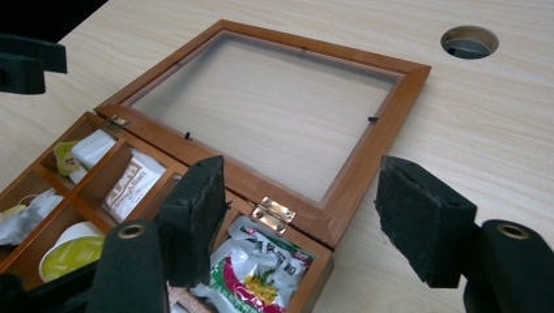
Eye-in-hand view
Check which of the box and the metal latch at pixel (273, 214) is farther from the camera.

box

Work out how long the metal latch at pixel (273, 214) is. In centimetres, please.

2.2

How far should the jaws open to grab the metal latch at pixel (273, 214) in centimetres?

1.5

